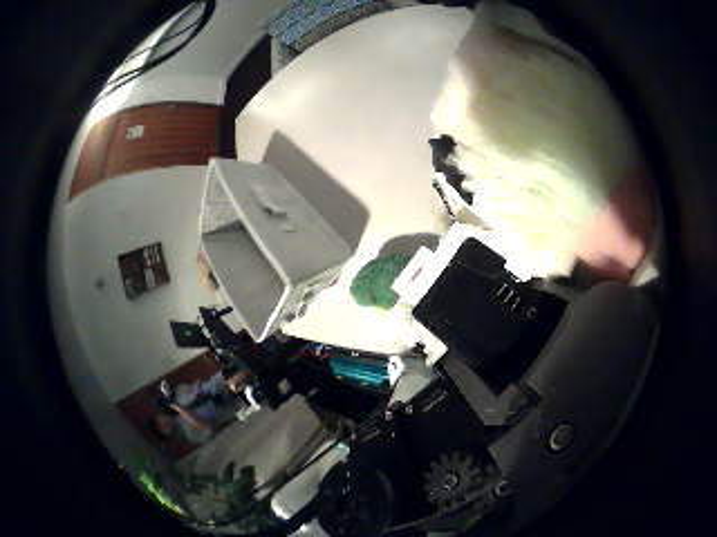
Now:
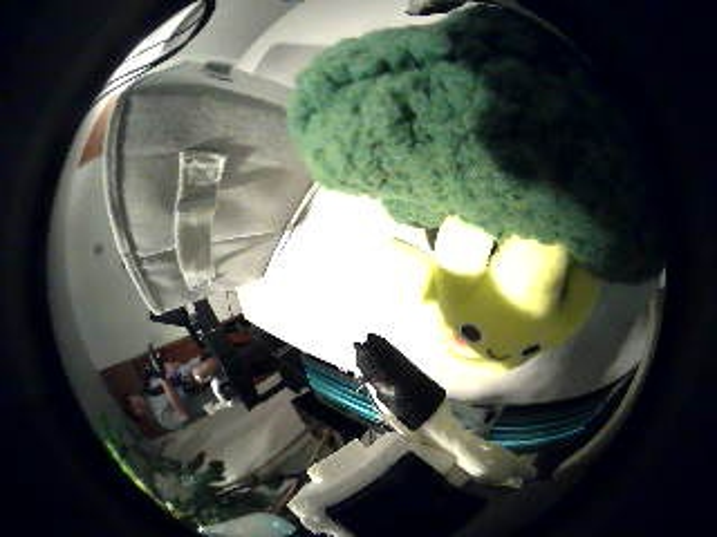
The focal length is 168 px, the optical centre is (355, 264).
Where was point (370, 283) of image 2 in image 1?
[367, 310]
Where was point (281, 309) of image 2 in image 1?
[319, 324]
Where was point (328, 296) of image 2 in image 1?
[349, 316]
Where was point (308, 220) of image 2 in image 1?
[337, 284]
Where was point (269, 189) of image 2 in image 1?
[326, 281]
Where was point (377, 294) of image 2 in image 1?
[370, 314]
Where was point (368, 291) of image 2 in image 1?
[367, 313]
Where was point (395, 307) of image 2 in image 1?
[378, 318]
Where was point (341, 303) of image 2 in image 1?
[356, 318]
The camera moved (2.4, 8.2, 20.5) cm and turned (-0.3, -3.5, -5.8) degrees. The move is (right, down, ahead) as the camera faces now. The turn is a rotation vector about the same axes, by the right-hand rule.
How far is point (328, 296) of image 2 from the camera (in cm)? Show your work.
Match in image 1: (349, 316)
Lens distortion: small
Corrected for the turn = (349, 316) rotated by (0.3, 3.5, 5.8) degrees = (354, 315)
Disparity in x = 354 - 328 = 26 px
Pixels from centre = 354 - 355 = -1 px
Depth = (focal length * move right - pixels from centre * move ahead) / disparity = (168 * 2.4 - (-1) * 20.5) / 26 = (403.2 - (-20.5)) / 26 = 423.7 / 26 = 16.3 cm
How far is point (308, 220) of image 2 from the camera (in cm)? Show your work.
Match in image 1: (337, 284)
Lens distortion: small
Corrected for the turn = (337, 284) rotated by (0.3, 3.5, 5.8) degrees = (345, 282)
Disparity in y = 282 - 220 = 62 px
Pixels from centre = 282 - 264 = 18 px
Depth = (focal length * move down - pixels from centre * move ahead) / disparity = (168 * 8.2 - 18 * 20.5) / 62 = (1377.6 - 369) / 62 = 1008.6 / 62 = 16.3 cm
